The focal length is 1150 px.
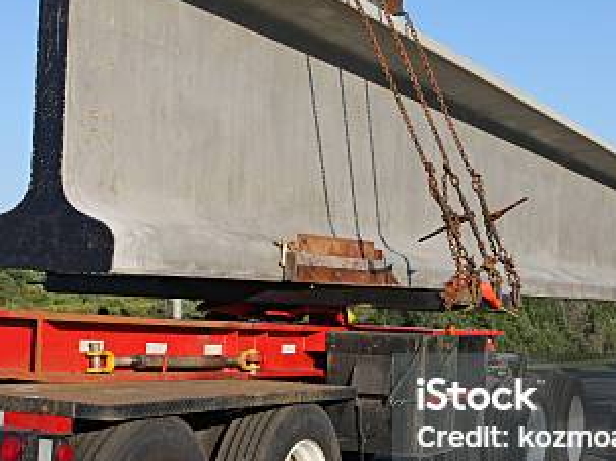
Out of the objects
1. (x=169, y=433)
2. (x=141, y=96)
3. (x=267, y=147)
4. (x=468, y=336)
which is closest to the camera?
(x=169, y=433)

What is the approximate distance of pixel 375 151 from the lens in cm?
880

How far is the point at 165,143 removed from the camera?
6350 millimetres

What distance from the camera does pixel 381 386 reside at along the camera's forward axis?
26.1ft

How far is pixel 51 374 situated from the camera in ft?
18.2

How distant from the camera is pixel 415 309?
369 inches

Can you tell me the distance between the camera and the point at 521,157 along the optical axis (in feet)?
39.4

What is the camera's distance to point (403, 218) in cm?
922

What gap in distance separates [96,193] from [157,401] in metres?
1.28

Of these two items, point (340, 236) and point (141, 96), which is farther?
point (340, 236)

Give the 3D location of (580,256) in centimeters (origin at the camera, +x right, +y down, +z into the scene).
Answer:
(327, 32, 1386)

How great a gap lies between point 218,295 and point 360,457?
1.52m

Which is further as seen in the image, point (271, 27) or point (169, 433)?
point (271, 27)

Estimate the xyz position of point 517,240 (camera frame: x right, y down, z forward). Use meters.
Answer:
(2.16, 0.11, 11.90)

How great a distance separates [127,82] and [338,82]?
8.32 ft

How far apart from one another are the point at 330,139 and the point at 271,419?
8.74ft

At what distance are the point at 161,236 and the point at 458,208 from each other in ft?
16.2

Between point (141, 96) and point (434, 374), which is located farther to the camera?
point (434, 374)

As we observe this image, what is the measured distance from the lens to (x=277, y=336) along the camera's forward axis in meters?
7.68

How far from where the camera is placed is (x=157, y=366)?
621 cm

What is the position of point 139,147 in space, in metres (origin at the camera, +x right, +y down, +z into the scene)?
(-0.90, -0.44, 6.12)

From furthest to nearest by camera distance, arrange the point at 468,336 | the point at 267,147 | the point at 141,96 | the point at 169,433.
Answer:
1. the point at 468,336
2. the point at 267,147
3. the point at 141,96
4. the point at 169,433

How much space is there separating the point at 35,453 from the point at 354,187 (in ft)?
14.4
